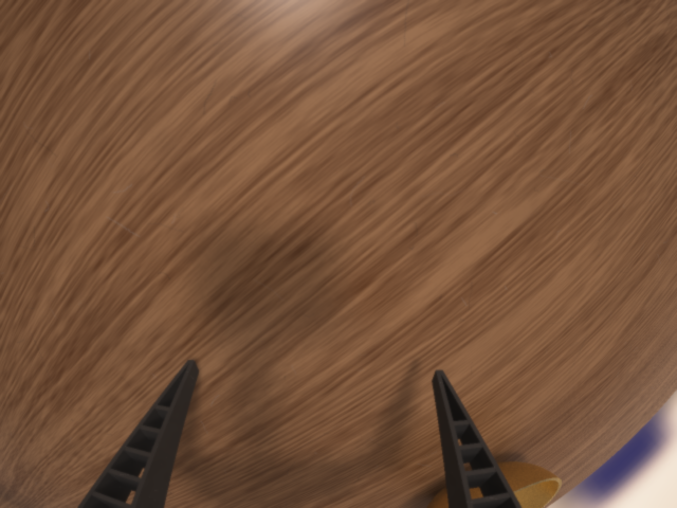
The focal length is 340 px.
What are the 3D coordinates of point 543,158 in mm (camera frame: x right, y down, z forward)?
(88, -41, 126)

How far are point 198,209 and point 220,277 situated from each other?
27 millimetres

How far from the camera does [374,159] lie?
0.115 metres

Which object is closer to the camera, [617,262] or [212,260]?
[212,260]

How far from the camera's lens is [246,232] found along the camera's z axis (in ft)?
0.386

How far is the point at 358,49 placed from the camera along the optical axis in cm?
10.0

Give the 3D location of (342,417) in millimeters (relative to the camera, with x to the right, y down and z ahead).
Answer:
(2, 84, 162)

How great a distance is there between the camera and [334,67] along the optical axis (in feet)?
0.331

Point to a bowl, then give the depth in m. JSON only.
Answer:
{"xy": [517, 482], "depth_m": 0.169}

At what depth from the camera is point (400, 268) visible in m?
0.134

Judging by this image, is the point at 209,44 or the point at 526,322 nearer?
the point at 209,44

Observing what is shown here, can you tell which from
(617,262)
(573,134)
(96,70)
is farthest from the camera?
(617,262)

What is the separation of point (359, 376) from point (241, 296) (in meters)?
0.067

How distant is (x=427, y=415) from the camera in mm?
174

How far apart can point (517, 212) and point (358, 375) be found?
0.336 feet

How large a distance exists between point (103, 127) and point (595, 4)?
217 millimetres

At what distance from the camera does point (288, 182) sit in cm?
11.4

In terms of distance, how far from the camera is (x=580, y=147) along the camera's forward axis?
0.415 feet
